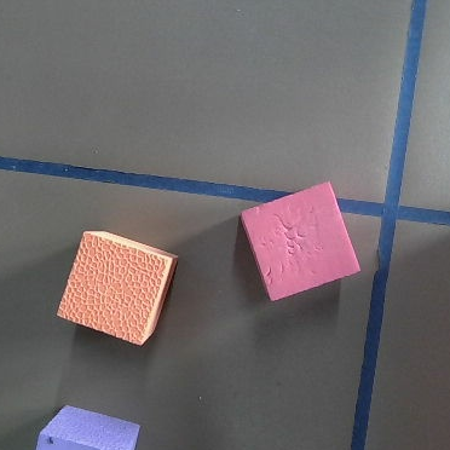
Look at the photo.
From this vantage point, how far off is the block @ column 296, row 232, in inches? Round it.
14 in

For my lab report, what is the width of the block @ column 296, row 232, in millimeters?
59 mm

